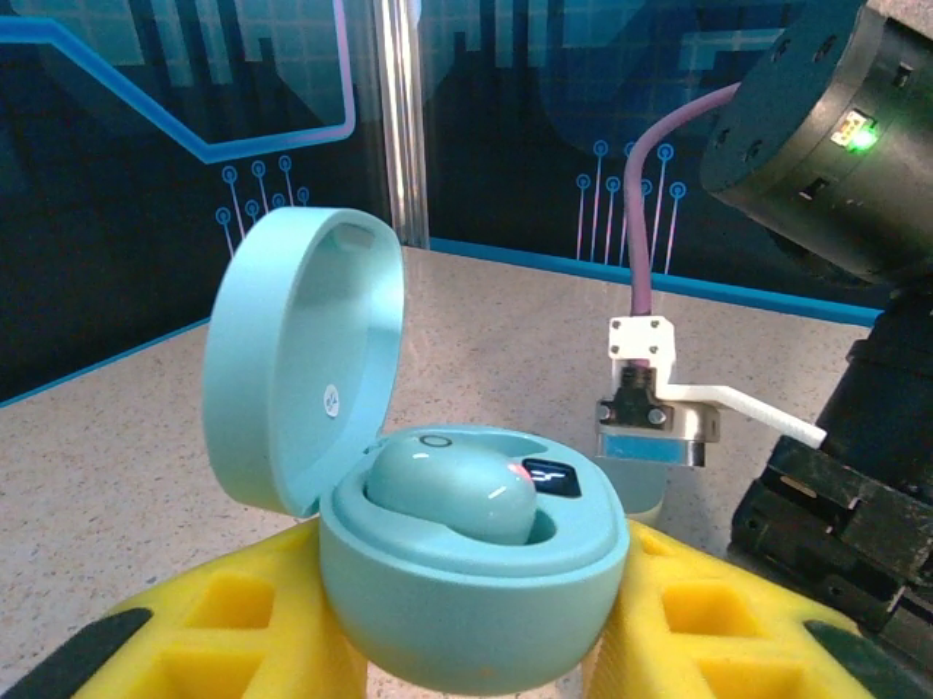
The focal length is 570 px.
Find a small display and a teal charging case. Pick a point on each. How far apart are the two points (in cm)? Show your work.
Small display: at (556, 479), depth ≈ 8.0 cm
Teal charging case: at (461, 615), depth ≈ 5.6 cm
Gap in the image plane ≈ 1.5 cm
Depth gap = 8.0 - 5.6 = 2.4 cm
Distance = √(gap in the image plane² + depth gap²) = √(1.5² + 2.4²) = 2.8 cm
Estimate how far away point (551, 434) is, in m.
0.37
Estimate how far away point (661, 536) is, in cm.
7.9
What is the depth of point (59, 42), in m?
0.44
